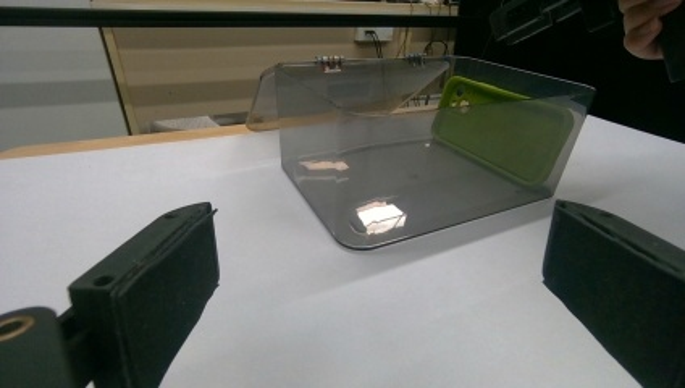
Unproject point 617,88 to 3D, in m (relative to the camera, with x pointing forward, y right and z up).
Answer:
(0.976, 0.771, 0.298)

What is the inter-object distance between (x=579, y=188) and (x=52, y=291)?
0.428 meters

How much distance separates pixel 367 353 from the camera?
17.6 centimetres

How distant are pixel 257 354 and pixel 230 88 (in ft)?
4.473

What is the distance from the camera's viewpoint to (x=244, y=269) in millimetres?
226

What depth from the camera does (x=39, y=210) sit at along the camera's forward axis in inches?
10.71

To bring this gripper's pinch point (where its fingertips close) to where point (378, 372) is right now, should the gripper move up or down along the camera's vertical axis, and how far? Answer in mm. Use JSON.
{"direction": "down", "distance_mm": 78}

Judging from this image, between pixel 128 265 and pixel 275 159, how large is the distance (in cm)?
31.5

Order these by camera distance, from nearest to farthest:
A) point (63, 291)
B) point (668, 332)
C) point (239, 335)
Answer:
point (668, 332), point (239, 335), point (63, 291)

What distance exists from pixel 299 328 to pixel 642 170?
416mm

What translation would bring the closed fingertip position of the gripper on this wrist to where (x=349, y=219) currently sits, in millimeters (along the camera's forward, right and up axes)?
(122, -5, -9)

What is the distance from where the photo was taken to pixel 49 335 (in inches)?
2.01

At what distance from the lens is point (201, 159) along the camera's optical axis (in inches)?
14.35

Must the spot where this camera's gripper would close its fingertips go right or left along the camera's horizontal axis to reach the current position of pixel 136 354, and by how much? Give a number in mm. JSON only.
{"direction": "left", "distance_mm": 46}

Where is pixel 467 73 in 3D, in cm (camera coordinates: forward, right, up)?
(39.4, 14.0, 13.6)

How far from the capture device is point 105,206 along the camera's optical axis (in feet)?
0.925

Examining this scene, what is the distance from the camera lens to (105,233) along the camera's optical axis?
25.1 cm

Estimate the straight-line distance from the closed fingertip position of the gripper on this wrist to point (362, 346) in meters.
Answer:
0.096

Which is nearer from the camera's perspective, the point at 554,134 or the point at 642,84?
the point at 554,134

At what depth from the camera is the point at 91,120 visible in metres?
1.199

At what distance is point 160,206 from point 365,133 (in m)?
0.187

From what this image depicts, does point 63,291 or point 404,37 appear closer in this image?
point 63,291

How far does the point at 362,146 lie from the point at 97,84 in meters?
1.312

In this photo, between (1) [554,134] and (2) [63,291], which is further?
(1) [554,134]

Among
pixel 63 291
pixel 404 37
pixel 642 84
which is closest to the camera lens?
pixel 63 291

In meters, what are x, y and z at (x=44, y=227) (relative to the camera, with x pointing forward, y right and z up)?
(0.255, -0.219, -0.024)

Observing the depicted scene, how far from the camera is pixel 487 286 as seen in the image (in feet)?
0.722
